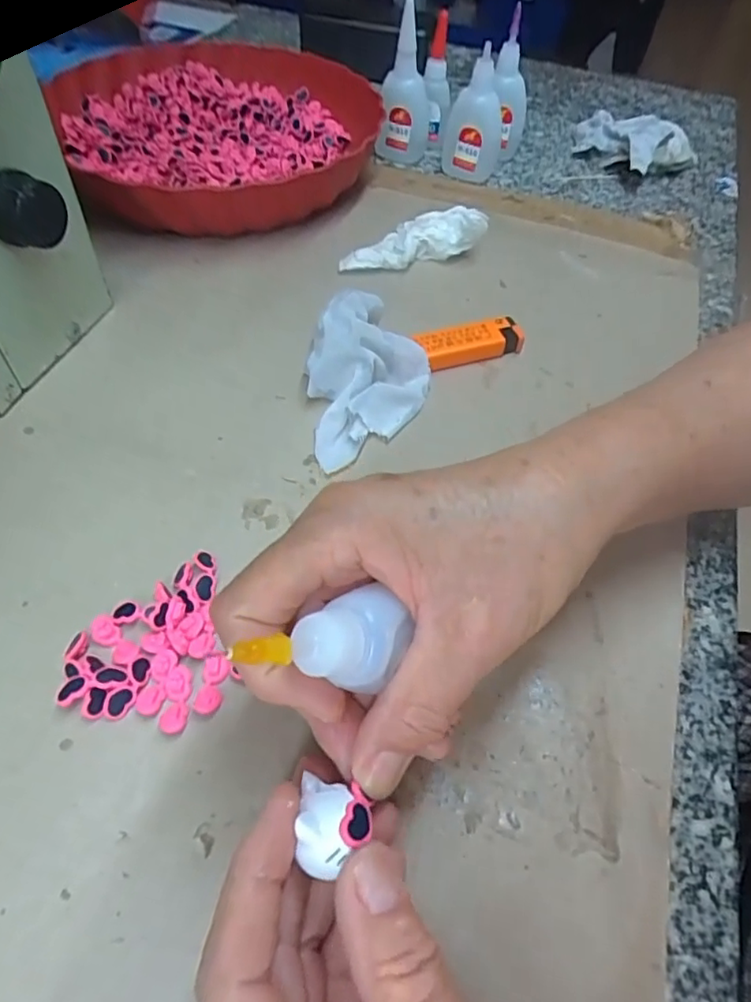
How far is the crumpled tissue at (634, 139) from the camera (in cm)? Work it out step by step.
Edges: (572, 146), (697, 158)
Physical size ≈ 10.7 cm
Size in the image = √((697 - 572)² + (158 - 146)²) = 126 px
Focal length ≈ 600 px
Depth = focal length × physical size / size in the image = 600 × 10.7 / 126 = 51.0 cm
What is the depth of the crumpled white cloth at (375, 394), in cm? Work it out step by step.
Edges: (344, 290), (344, 469)
Physical size ≈ 9.4 cm
Size in the image = 469 - 290 = 179 px
Depth = focal length × physical size / size in the image = 600 × 9.4 / 179 = 31.5 cm
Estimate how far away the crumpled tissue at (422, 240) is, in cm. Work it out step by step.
Edges: (340, 260), (487, 227)
Physical size ≈ 9.9 cm
Size in the image = √((487 - 340)² + (260 - 227)²) = 151 px
Depth = focal length × physical size / size in the image = 600 × 9.9 / 151 = 39.3 cm
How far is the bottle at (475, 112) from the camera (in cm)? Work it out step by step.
Edges: (489, 41), (465, 181)
Physical size ≈ 11.2 cm
Size in the image = √((489 - 465)² + (181 - 41)²) = 142 px
Depth = focal length × physical size / size in the image = 600 × 11.2 / 142 = 47.3 cm
